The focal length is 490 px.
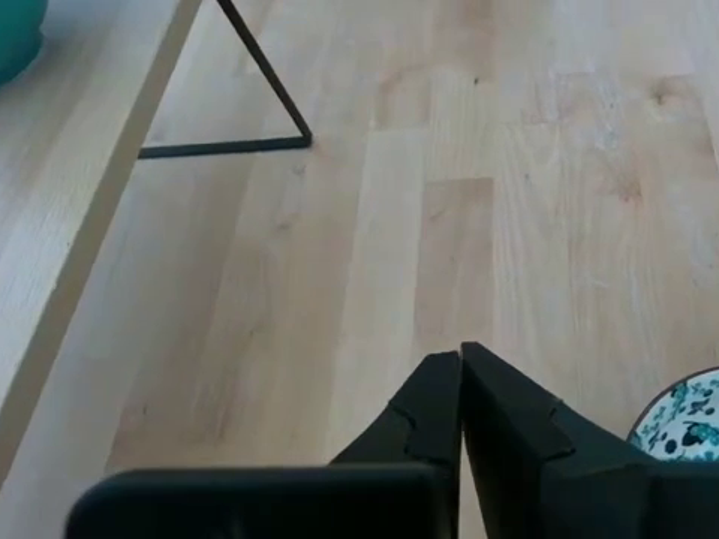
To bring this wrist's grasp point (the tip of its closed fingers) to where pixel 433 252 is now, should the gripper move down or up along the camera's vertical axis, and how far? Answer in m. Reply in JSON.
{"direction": "up", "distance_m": 0.032}

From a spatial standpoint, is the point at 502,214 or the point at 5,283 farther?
the point at 502,214

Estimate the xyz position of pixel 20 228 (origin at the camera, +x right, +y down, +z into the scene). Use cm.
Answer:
(-14.5, -1.8, 22.1)

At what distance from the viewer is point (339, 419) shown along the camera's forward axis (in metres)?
0.293

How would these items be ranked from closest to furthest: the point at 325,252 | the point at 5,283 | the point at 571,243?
1. the point at 5,283
2. the point at 571,243
3. the point at 325,252

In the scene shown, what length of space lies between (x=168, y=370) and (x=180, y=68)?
0.328m

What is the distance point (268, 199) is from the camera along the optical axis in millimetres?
395

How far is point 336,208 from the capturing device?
370 millimetres

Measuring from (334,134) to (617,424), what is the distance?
0.300 m

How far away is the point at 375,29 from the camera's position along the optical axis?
0.462m

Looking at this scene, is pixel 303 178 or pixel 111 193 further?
pixel 303 178

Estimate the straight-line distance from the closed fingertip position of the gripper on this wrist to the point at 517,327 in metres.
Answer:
0.194

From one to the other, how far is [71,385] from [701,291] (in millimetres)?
422

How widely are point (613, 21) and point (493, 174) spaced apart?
18.1 centimetres

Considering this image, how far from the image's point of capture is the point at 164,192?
17.06 inches

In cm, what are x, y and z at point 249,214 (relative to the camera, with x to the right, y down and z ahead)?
(-8.6, -4.3, 39.3)

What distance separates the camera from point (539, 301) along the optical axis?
0.948 ft

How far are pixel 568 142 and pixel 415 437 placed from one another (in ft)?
1.081

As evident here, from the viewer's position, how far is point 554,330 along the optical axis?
27.8 centimetres

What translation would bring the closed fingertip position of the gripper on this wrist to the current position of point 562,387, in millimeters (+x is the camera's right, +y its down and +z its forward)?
(93, 46, 154)

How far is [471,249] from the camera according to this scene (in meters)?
0.320

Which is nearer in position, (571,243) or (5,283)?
(5,283)

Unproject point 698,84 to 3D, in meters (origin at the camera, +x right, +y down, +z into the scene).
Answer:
(0.247, -0.135, 0.329)

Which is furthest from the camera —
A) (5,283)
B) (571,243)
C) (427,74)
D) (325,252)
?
(427,74)

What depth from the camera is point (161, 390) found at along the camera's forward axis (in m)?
0.341

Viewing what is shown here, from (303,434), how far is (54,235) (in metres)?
0.168

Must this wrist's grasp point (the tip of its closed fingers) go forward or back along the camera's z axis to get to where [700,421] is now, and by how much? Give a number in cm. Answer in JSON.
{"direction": "forward", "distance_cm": 10.5}
